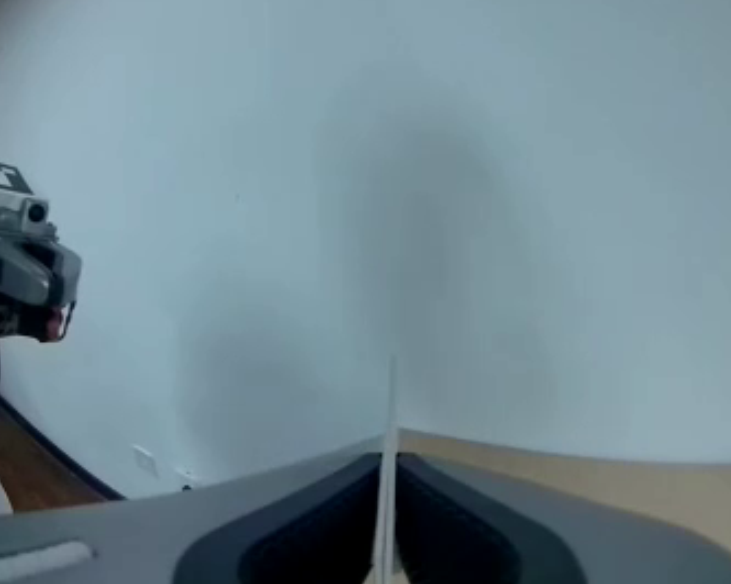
1. i need the depth for the point at (227, 128)
(in millimetres) No need to be exact. Format: JSON
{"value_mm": 576}
2. i need the depth for the point at (141, 156)
(in millimetres) No need to be exact. Format: JSON
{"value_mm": 672}
3. i need the depth for the point at (670, 413)
(in millimetres) No need to be exact. Format: JSON
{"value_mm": 385}
4. i need the depth for the point at (585, 167)
(in millimetres) No need to be exact. Format: JSON
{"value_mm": 386}
